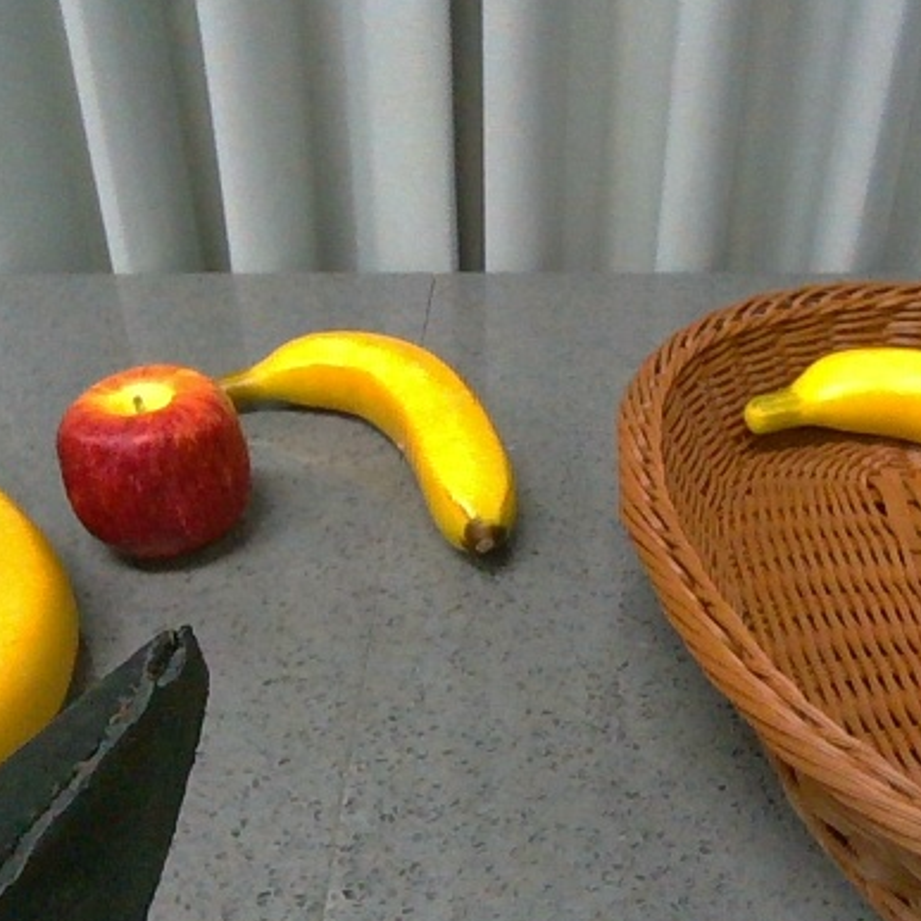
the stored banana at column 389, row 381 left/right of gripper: left
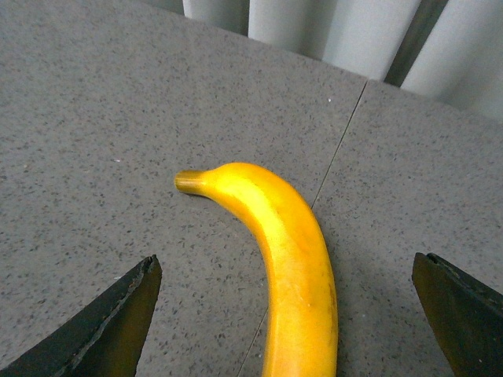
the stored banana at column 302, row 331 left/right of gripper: right
